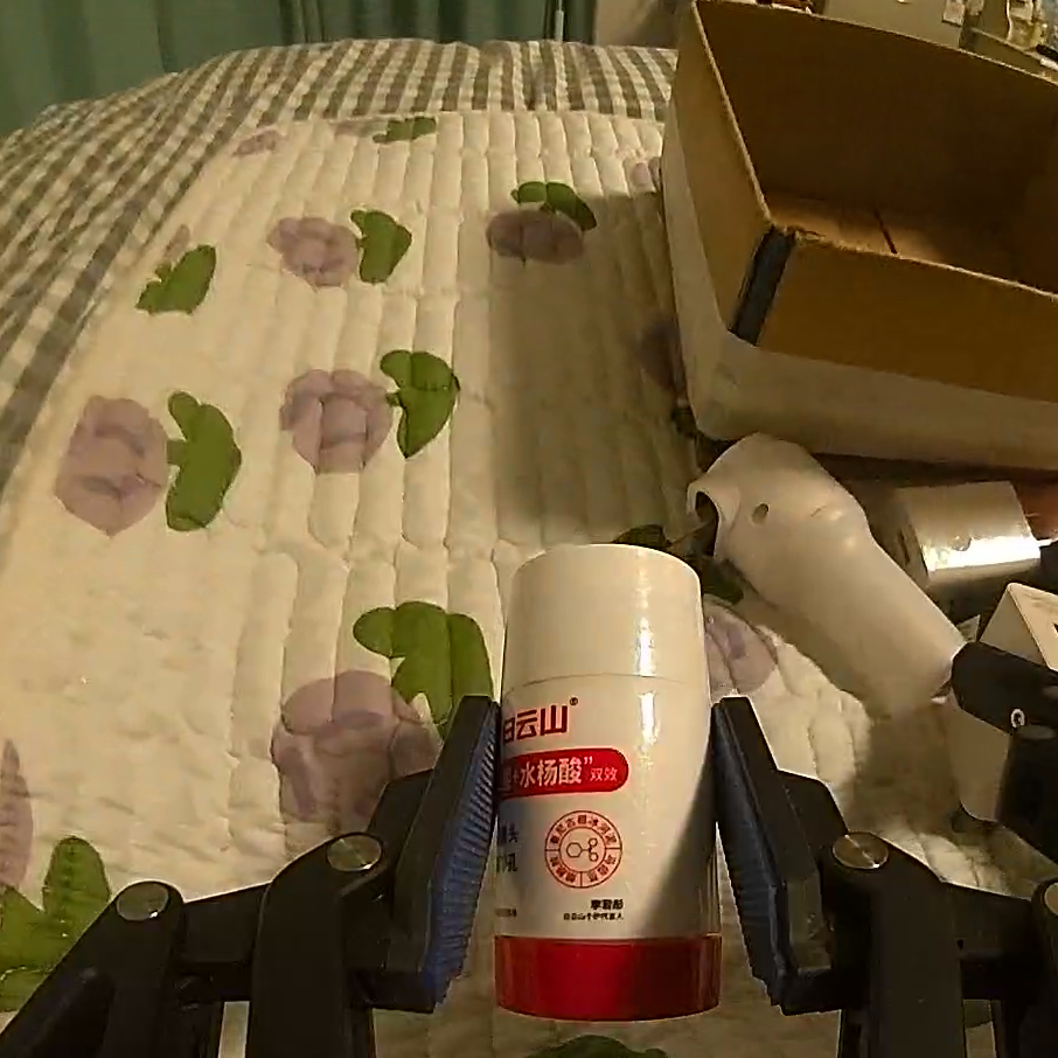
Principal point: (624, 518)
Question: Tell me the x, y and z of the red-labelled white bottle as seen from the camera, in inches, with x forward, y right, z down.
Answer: (3.4, 0.0, 2.0)

